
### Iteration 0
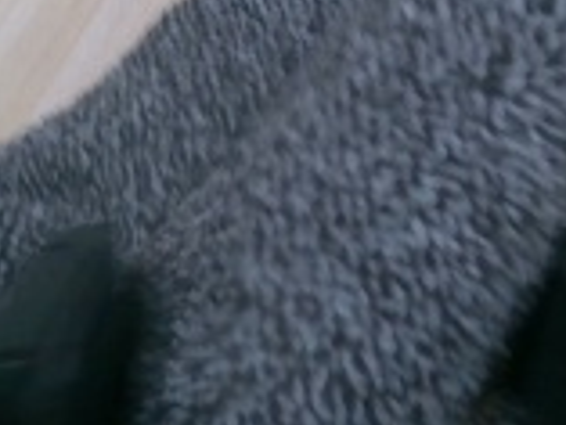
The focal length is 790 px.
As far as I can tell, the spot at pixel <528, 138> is 9 centimetres from the camera.
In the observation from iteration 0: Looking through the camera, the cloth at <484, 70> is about 9 centimetres away.

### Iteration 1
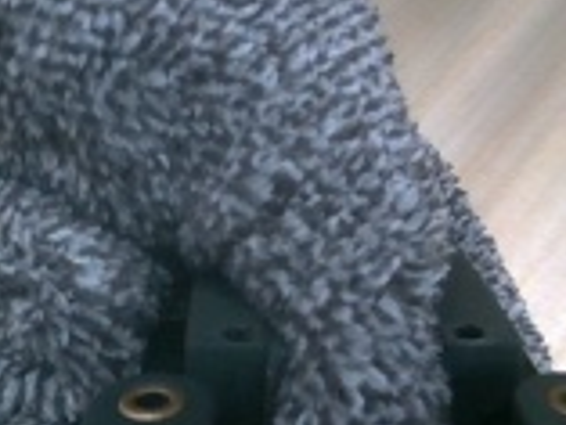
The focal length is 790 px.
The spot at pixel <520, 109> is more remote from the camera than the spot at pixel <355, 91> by 7 centimetres.
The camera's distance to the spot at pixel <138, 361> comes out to 8 centimetres.
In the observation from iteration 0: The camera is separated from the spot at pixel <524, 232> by 8 centimetres.

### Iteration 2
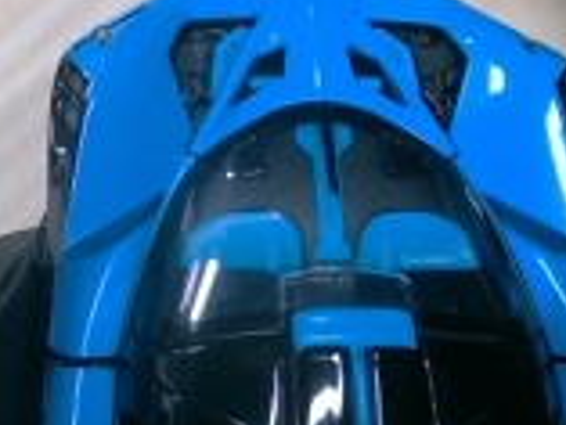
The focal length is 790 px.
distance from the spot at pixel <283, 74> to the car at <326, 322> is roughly 3 centimetres
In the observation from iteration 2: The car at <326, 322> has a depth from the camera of 7 centimetres.
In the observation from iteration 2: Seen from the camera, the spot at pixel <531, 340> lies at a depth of 8 centimetres.
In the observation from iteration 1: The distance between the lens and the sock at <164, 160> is 8 centimetres.
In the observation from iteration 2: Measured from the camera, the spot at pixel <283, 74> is 8 centimetres away.
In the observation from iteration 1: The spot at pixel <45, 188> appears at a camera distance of 8 centimetres.
